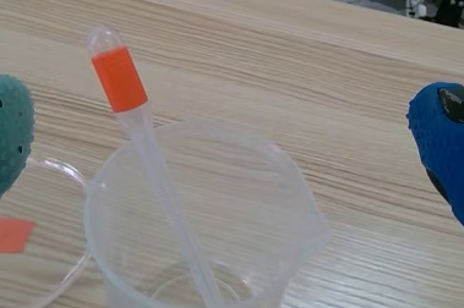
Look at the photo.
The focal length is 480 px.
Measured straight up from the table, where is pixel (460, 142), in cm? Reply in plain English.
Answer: It's 16.4 centimeters up.
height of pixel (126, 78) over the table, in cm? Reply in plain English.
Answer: Its height is 11.9 centimeters.
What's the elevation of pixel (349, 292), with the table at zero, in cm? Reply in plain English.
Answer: It's 0.0 centimeters up.
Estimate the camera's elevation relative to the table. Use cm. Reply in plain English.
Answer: The camera is at 22.9 centimeters.
